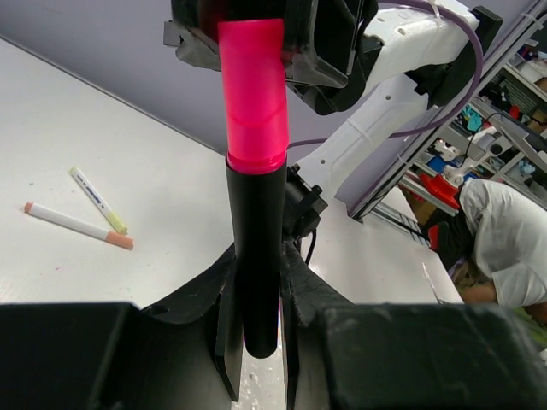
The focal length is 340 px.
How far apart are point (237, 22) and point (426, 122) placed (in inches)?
28.27

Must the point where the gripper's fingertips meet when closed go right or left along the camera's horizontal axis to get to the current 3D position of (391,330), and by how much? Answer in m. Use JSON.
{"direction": "right", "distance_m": 0.017}

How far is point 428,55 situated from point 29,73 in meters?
0.629

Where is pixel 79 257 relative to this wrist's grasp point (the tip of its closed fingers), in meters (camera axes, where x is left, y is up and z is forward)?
(0.217, -0.038, 0.226)

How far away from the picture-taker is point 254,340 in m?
0.112

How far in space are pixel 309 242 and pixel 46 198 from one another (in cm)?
43.9

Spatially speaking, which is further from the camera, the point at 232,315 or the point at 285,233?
the point at 285,233

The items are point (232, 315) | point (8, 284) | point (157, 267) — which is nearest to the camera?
point (232, 315)

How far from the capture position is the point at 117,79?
695 mm

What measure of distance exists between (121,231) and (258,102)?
15.99 inches

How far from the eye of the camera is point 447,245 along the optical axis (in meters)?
0.966

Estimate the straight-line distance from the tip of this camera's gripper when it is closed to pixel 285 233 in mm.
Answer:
329

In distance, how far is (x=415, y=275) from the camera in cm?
81.3

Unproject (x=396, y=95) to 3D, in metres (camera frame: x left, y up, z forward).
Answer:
(-0.157, 0.150, 0.435)

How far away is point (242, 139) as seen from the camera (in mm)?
80

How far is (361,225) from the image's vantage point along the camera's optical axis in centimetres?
85.1

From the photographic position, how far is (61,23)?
2.094 ft

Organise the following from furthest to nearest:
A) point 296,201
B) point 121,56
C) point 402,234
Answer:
point 402,234 > point 121,56 > point 296,201

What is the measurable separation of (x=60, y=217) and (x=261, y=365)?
0.298 metres

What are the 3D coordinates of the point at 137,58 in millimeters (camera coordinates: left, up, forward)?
(281, 307, 672)

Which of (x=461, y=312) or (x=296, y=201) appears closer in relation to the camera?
(x=461, y=312)

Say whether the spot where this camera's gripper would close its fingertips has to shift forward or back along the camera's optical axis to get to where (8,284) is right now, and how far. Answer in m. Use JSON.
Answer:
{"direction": "forward", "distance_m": 0.168}

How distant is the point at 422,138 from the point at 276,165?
74.8cm

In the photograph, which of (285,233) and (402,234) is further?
(402,234)

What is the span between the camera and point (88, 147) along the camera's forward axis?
515mm

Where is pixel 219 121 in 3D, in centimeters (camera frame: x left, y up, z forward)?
(12.6, 19.7, 74.6)

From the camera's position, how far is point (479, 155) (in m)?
0.835
